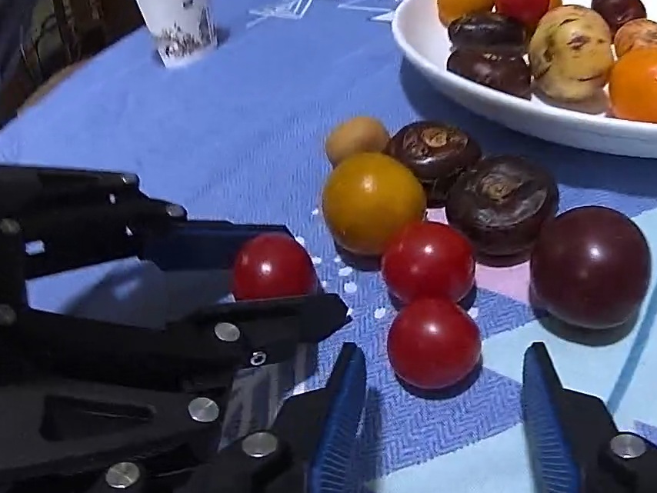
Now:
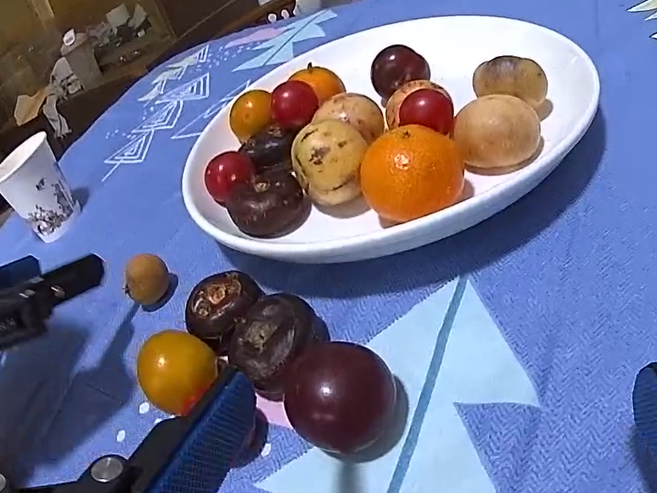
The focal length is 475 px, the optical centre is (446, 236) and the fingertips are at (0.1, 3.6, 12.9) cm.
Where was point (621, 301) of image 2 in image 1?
out of view
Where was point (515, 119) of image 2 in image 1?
out of view
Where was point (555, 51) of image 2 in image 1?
out of view
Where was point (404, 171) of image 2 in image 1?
out of view
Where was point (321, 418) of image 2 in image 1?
[587, 278]
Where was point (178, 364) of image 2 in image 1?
[392, 189]
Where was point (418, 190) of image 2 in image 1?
out of view
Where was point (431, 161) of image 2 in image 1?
out of view
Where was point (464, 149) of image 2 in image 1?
out of view
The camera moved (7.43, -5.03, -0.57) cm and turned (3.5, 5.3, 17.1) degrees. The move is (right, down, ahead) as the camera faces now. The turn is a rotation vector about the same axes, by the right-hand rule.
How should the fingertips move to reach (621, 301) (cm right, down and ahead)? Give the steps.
In image 1: out of view, so can't triangulate
Estimated depth ~ 18.2 cm
Right of the camera ~ 7.1 cm
Down from the camera ~ 2.7 cm
From the fingertips = (right, down, depth) - fingertips = (7.1, 2.7, 18.2) - (0.1, 3.6, 12.9) = (7.0, -0.9, 5.3) cm
Would the fingertips close on that exact spot? no
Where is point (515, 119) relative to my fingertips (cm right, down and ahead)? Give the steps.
In image 1: out of view, so can't triangulate
Estimated depth ~ 22.5 cm
Right of the camera ~ 3.3 cm
Down from the camera ~ -5.7 cm
From the fingertips = (right, down, depth) - fingertips = (3.3, -5.7, 22.5) - (0.1, 3.6, 12.9) = (3.2, -9.3, 9.6) cm
Would the fingertips close on that exact spot? no
